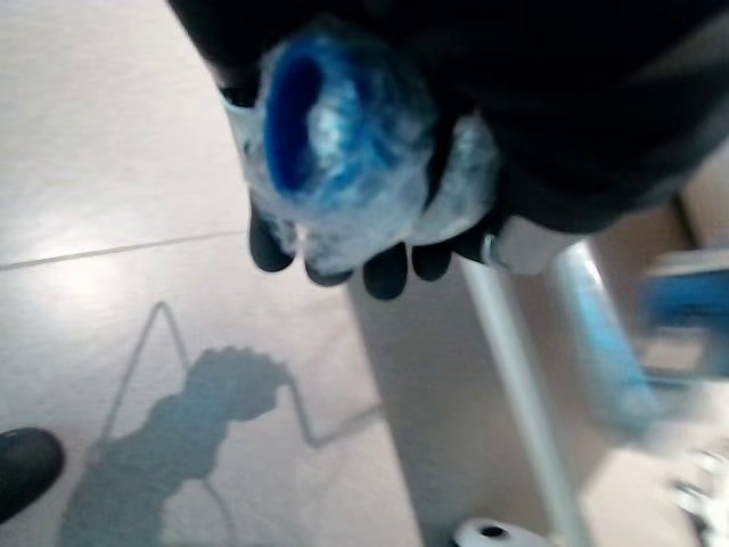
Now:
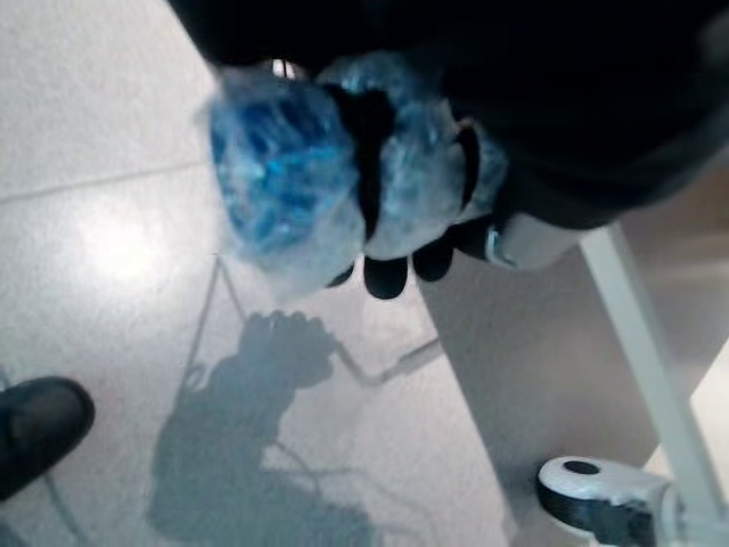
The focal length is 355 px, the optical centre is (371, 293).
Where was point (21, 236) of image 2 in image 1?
[23, 297]
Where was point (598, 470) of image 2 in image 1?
[509, 536]
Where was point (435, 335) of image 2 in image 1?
[377, 403]
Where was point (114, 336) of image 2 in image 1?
[92, 391]
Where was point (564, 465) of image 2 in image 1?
[479, 528]
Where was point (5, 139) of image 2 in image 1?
[21, 211]
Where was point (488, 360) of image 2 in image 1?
[421, 427]
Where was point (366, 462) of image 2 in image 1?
[302, 518]
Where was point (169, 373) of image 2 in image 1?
[136, 427]
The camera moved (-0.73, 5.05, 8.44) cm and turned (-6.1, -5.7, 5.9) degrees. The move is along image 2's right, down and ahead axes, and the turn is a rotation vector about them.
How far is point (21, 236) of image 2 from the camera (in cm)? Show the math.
Same point in image 1: (23, 297)
Lens distortion: small
Without the rotation = (23, 297) rotated by (6.1, 5.7, -5.9) degrees = (87, 291)
Disparity in x = 87 − 21 = 66 px
Pixels from centre = 87 − 371 = -284 px
Depth = (focal length × move right − pixels from centre × move ahead) / disparity = (355 × (-0.73) − (-284) × 8.44) / 66 = (-259.15 − (-2396.96)) / 66 = 2137.81 / 66 = 32.4 cm
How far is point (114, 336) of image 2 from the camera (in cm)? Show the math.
Same point in image 1: (92, 391)
Lens distortion: small
Without the rotation = (92, 391) rotated by (6.1, 5.7, -5.9) degrees = (160, 370)
Disparity in x = 160 − 114 = 46 px
Pixels from centre = 160 − 371 = -211 px
Depth = (focal length × move right − pixels from centre × move ahead) / disparity = (355 × (-0.73) − (-211) × 8.44) / 46 = (-259.15 − (-1780.84)) / 46 = 1521.69 / 46 = 33.1 cm
